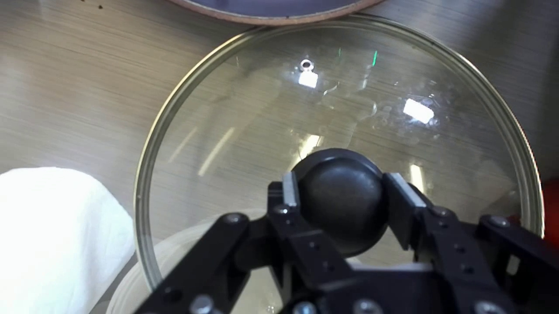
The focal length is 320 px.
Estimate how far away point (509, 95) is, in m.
0.246
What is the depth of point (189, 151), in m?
0.289
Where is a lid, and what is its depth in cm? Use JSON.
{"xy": [348, 83], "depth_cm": 24.9}
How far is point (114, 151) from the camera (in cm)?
29.9
